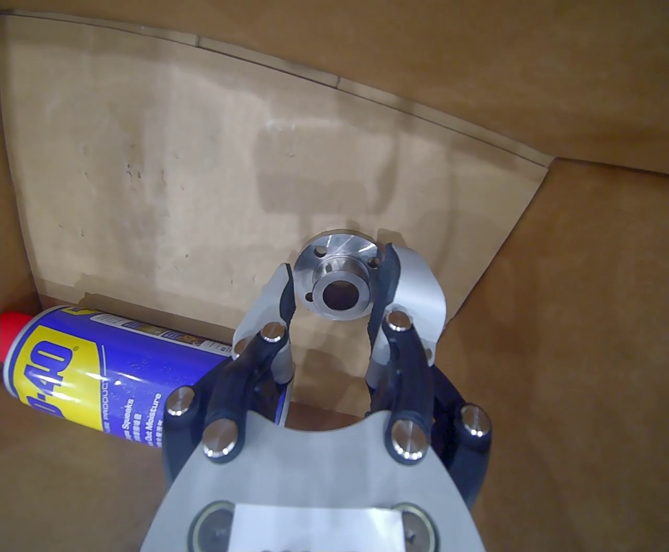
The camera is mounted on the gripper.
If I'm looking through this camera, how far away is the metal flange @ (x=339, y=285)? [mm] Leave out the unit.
130
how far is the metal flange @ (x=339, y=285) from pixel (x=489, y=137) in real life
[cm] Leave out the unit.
10.2
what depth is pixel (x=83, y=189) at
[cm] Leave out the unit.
13.1
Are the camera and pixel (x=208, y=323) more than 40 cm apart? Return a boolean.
False
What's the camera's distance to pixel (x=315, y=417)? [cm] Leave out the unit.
19.9
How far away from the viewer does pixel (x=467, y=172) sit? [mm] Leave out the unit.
124
